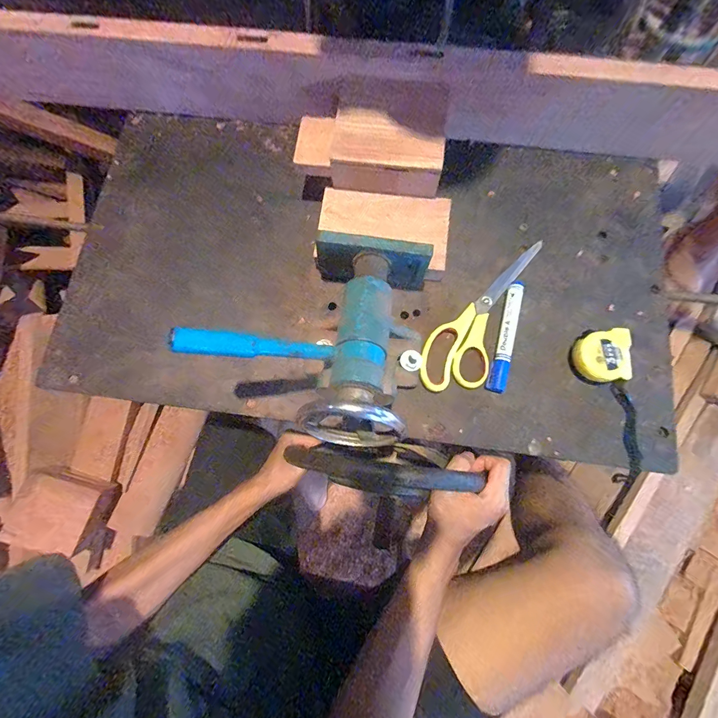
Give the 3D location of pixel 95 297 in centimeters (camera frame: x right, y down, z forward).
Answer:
(-33.5, -7.8, 45.6)

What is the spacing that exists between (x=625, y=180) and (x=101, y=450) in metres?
1.137

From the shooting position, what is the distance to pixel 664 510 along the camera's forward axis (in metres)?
0.896

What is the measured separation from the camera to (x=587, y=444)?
39.9cm

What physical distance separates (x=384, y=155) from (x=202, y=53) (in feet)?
0.835

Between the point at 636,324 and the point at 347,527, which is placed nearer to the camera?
the point at 636,324

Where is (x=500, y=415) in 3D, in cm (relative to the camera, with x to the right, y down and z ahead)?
(16.3, 6.5, 41.4)

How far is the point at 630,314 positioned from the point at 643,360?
0.058 metres

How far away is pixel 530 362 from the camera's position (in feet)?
1.396

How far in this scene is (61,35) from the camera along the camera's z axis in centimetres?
43.1

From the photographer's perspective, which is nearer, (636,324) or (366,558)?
(636,324)

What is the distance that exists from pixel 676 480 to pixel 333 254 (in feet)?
3.498

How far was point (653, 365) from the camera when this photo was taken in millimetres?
413

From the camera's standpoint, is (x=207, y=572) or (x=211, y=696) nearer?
(x=211, y=696)

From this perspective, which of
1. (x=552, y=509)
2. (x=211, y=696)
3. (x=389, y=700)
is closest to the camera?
(x=389, y=700)

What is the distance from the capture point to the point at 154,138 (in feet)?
1.656

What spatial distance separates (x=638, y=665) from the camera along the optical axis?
0.886 metres

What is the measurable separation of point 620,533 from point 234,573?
889 mm

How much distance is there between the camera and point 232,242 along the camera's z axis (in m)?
0.475

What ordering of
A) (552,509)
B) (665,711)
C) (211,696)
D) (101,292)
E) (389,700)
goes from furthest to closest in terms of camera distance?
(665,711) → (552,509) → (101,292) → (211,696) → (389,700)

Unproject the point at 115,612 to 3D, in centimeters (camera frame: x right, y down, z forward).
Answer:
(-26.1, 27.2, 38.5)

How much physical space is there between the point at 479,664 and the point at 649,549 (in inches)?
31.41

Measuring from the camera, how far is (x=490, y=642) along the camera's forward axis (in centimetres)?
39.0
